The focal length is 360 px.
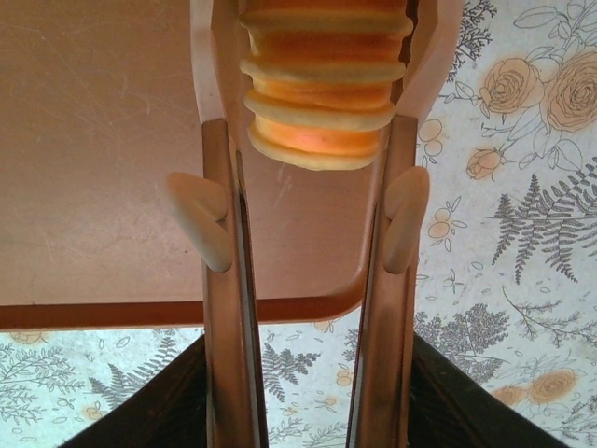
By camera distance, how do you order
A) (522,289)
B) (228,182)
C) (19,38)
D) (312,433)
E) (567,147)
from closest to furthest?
1. (228,182)
2. (19,38)
3. (567,147)
4. (522,289)
5. (312,433)

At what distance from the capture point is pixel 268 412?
0.275m

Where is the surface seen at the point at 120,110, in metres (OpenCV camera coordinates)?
(-0.081, -0.053, 0.162)

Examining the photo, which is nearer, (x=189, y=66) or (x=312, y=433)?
(x=189, y=66)

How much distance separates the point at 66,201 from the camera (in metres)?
0.179

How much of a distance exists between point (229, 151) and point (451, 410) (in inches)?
2.78

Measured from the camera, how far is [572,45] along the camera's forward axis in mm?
173

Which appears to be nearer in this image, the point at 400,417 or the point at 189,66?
the point at 400,417

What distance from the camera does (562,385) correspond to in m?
0.296

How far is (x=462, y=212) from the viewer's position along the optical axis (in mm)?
210

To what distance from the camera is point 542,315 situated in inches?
10.07

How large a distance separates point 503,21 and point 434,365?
16.8 cm

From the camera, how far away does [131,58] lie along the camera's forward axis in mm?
153

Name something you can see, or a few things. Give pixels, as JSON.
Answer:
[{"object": "ridged bread loaf", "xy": [322, 84]}]

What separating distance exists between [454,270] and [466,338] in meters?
0.064

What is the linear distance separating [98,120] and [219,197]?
0.388ft

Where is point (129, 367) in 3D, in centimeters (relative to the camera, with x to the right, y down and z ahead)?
(-11.4, 9.3, 24.0)

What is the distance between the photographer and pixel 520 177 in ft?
0.667
